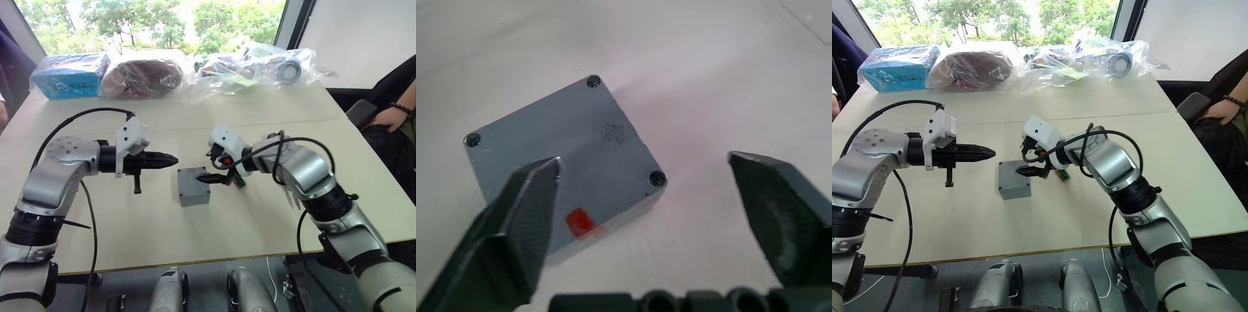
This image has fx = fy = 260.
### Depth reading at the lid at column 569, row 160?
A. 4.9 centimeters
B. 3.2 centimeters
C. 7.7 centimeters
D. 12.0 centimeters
D. 12.0 centimeters

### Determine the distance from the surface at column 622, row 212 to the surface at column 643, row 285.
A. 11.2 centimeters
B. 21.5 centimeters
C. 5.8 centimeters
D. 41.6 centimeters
C. 5.8 centimeters

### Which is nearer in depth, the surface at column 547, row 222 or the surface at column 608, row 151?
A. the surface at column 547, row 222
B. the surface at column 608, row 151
A. the surface at column 547, row 222

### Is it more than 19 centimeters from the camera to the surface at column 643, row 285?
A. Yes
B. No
B. No

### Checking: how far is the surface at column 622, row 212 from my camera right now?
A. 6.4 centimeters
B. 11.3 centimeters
B. 11.3 centimeters

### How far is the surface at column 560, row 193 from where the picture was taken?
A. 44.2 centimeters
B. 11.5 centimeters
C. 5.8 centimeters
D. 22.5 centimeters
B. 11.5 centimeters

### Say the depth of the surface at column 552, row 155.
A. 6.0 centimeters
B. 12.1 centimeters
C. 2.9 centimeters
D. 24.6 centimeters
B. 12.1 centimeters

